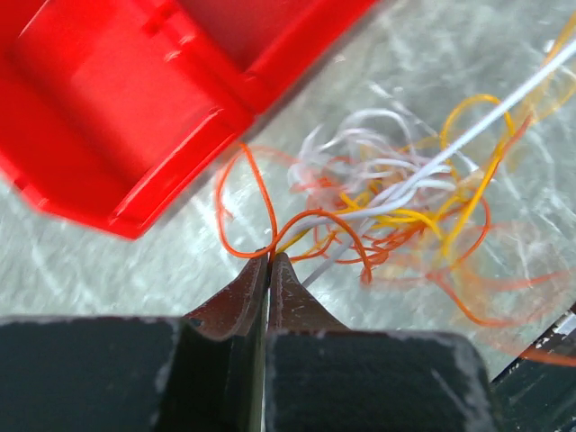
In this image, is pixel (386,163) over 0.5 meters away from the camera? Nope
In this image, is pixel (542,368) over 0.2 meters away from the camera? Yep
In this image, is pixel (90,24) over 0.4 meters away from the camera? Nope
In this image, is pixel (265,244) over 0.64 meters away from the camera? Nope
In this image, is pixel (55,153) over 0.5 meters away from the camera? Nope
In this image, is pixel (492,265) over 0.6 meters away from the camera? Nope
